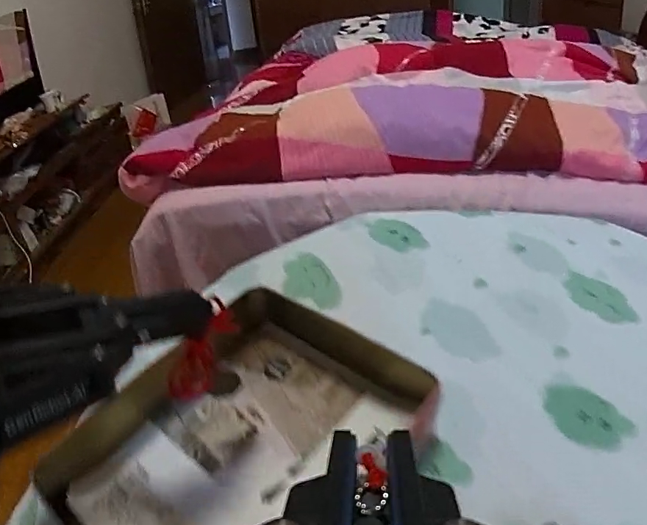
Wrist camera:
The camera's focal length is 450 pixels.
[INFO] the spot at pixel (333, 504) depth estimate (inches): 3
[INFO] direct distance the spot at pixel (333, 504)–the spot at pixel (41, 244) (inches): 76
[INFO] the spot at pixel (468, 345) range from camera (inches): 12
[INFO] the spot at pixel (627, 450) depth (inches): 8
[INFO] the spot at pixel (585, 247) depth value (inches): 14
